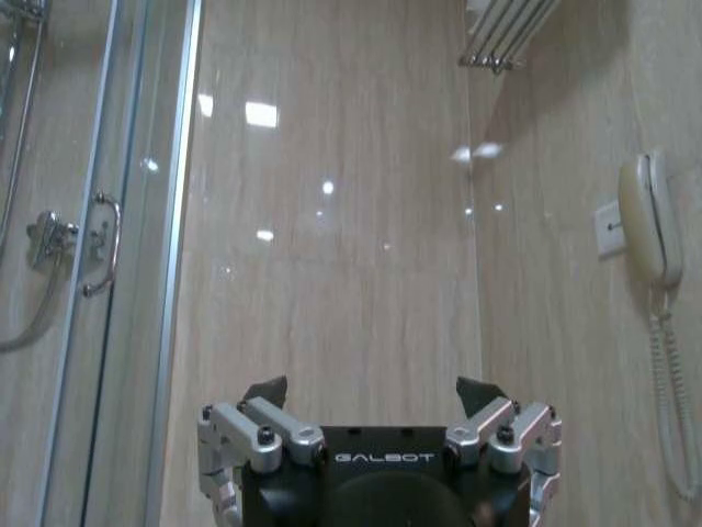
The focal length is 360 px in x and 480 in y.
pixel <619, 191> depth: 71 cm.
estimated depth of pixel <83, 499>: 61 cm.
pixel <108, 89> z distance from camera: 65 cm.
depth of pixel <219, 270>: 99 cm.
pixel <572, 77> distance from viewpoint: 89 cm.
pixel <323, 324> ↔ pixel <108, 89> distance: 64 cm.
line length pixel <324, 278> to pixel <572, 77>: 76 cm.
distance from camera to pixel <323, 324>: 102 cm.
